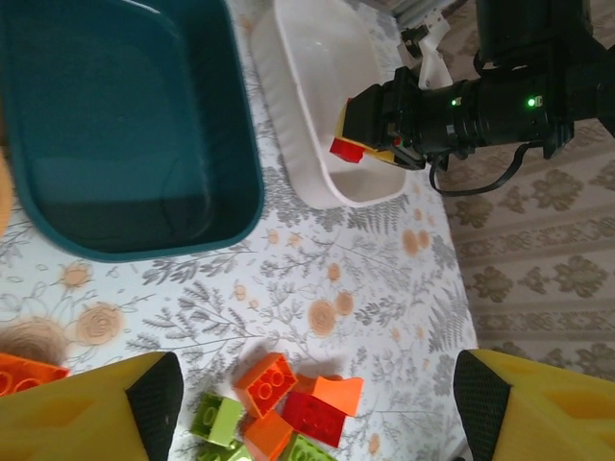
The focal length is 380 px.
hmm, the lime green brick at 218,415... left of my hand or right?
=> left
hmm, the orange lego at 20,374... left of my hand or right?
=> left
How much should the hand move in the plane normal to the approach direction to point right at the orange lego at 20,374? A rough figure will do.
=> left: 7 in / down: 4 in
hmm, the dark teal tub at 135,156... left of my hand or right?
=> left
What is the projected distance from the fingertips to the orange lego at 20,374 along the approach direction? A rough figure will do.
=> approx. 3 in
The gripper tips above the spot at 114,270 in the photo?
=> no
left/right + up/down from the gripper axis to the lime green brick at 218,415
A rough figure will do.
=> left: 3 in / down: 7 in
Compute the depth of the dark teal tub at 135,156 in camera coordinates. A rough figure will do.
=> approx. 12 in
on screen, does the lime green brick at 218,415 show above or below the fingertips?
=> below
